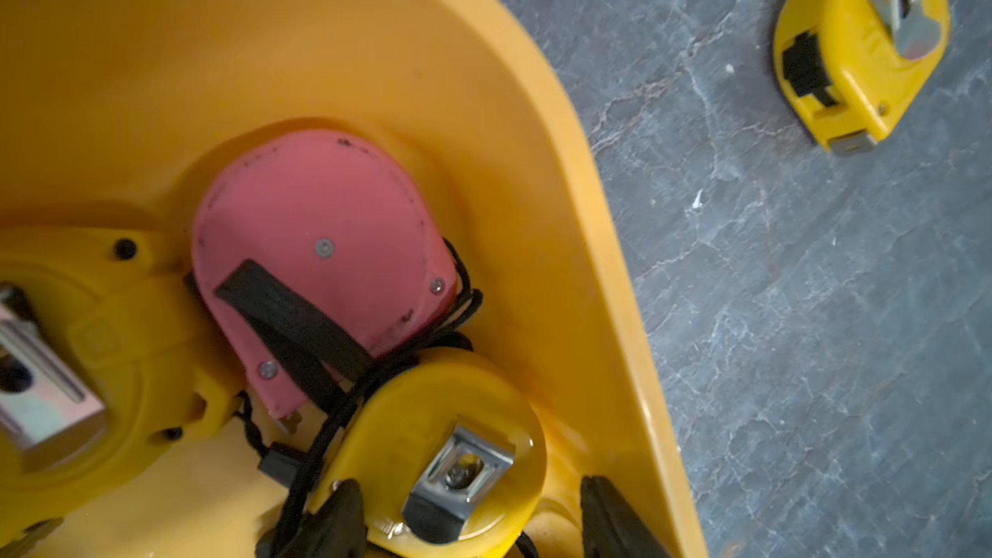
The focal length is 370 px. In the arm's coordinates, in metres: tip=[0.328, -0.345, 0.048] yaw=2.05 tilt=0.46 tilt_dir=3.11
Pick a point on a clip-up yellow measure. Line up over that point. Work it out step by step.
Clip-up yellow measure: at (861, 29)
Going straight down, the gripper lands at: (467, 503)
Offset right in the image ≈ 0.143 m
Offset up in the image ≈ 0.134 m
Image right, in the arm's axes = (cos(yaw), sin(yaw)) = (cos(2.05), sin(2.05)) = (-0.461, 0.887)
Image up, in the arm's axes = (-sin(yaw), cos(yaw)) = (-0.887, -0.461)
Move = offset right · image right + offset up · image up = 0.143 · (-0.461, 0.887) + 0.134 · (-0.887, -0.461) = (-0.185, 0.065) m
Goal = tip + move = (0.328, -0.345) + (-0.185, 0.065) = (0.143, -0.280) m
Distance to move = √((-0.185)² + 0.065²) = 0.196 m
Lined up to begin with (within 0.02 m)? 0.196 ≥ 0.02, so no
